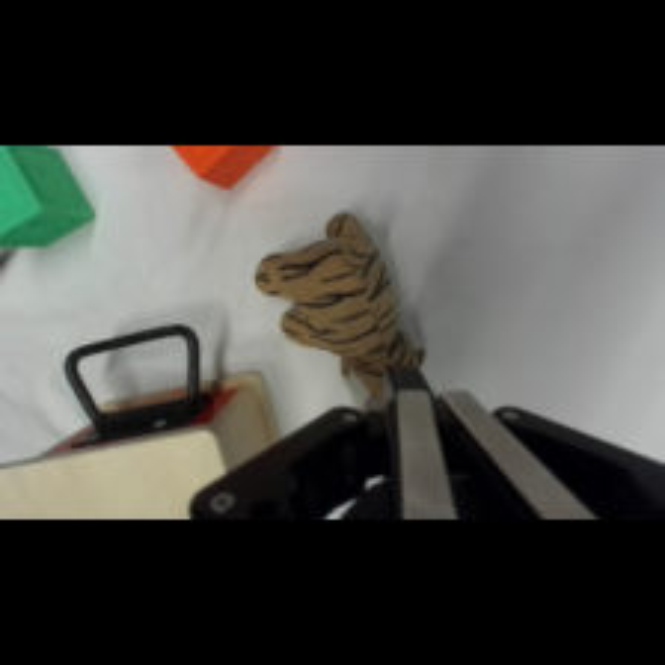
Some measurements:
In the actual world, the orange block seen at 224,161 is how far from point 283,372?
Approx. 158 millimetres.

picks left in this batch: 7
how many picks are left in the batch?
There are 7 picks left in the batch.

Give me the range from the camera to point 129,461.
Approx. 208 millimetres.

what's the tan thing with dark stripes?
a toy tiger

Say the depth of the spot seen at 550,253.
Approx. 261 millimetres.

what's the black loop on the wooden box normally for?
gripping or carrying it

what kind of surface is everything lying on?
a white cloth-like surface

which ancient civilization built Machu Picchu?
Machu Picchu was built by the Inca in the 15th century.

